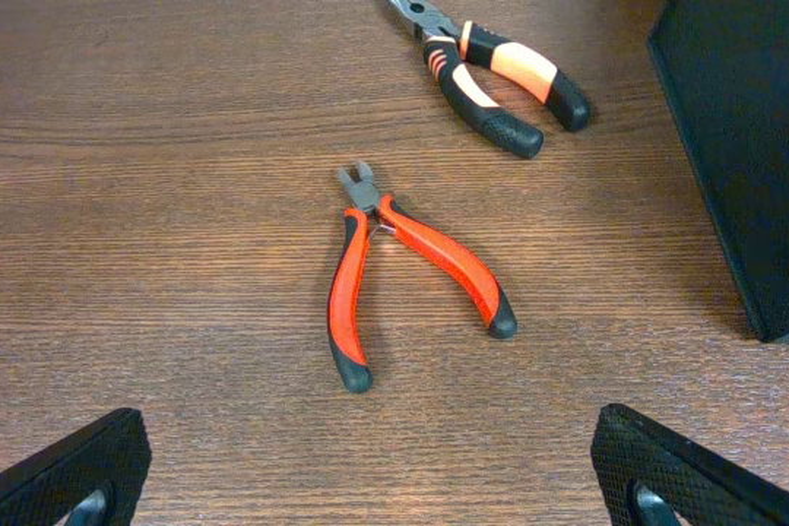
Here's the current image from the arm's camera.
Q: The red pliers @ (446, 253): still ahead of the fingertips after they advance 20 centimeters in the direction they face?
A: no
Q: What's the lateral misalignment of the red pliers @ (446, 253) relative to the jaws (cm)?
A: 3 centimeters right, roughly.
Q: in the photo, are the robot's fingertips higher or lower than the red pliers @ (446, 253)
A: The robot's fingertips are lower in the photo.
